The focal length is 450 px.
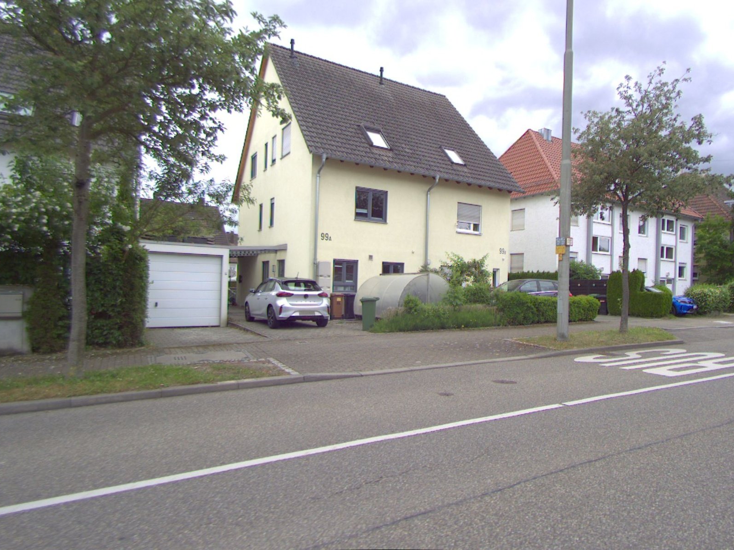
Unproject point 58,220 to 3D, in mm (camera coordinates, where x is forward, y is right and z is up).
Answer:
(8004, -5218, 883)

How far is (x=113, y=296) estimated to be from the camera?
9143mm

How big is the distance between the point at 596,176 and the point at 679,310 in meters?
12.1

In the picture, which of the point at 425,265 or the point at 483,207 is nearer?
the point at 425,265

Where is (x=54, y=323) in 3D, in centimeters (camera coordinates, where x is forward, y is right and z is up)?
(872, -577, -86)

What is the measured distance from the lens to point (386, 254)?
1803 centimetres

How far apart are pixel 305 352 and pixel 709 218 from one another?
4163cm

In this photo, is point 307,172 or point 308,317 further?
point 307,172

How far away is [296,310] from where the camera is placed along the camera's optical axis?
12723mm

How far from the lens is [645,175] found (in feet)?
38.6

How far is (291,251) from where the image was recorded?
1788 centimetres

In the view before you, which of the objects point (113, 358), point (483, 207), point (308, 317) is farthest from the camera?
point (483, 207)

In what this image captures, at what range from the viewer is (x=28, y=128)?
7627 mm

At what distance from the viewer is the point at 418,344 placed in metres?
9.75

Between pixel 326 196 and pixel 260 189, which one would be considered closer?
pixel 326 196

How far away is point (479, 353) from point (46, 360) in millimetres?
7597

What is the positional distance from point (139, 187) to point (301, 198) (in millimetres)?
8131

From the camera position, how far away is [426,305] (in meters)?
13.1

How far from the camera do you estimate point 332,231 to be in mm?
16888

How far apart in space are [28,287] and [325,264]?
9.07 meters

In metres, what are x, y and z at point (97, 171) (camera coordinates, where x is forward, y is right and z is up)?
(9.34, -5.35, 1.98)

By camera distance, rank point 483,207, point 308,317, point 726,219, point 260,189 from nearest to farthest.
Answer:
1. point 308,317
2. point 483,207
3. point 260,189
4. point 726,219

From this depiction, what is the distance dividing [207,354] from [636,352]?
865 centimetres
